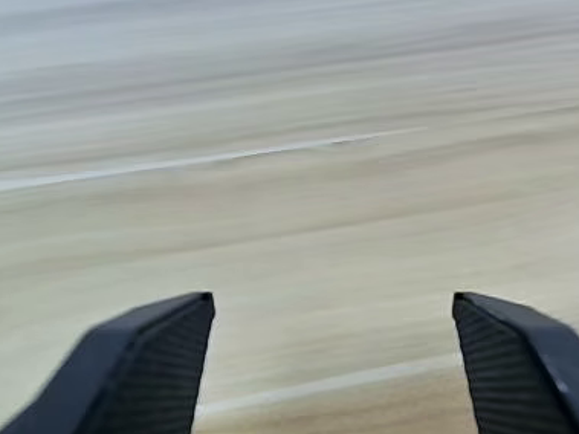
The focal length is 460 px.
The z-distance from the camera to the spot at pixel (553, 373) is 6 cm.
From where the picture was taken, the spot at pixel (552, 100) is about 23 cm away.
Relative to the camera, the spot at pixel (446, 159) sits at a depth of 20 cm.
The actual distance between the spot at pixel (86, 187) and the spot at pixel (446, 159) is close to 16 cm.
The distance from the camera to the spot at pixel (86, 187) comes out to 21 cm.
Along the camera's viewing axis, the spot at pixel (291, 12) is 35 cm out.
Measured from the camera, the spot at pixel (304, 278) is 16 cm away.
